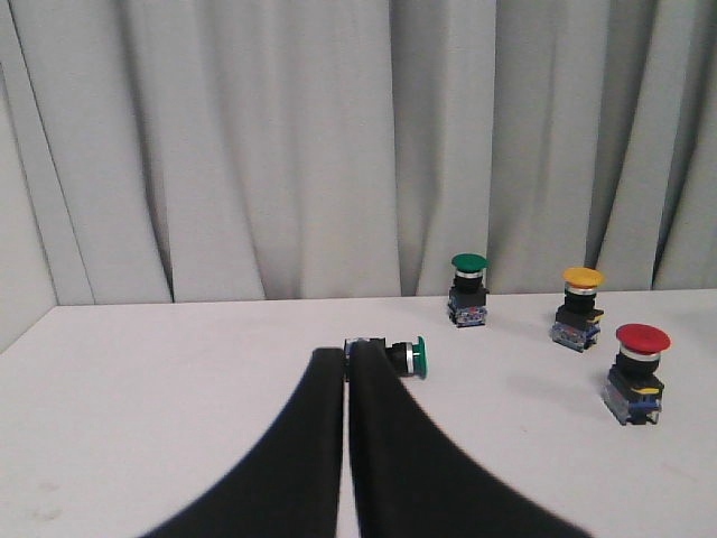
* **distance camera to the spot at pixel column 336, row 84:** 58.2 cm
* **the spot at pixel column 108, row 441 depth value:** 46.3 cm
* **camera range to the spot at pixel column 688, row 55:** 58.0 cm
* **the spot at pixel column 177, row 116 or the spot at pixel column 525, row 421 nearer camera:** the spot at pixel column 525, row 421
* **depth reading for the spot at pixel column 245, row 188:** 64.6 cm
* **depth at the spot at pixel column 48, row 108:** 58.5 cm
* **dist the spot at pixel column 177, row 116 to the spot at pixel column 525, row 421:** 45.7 cm
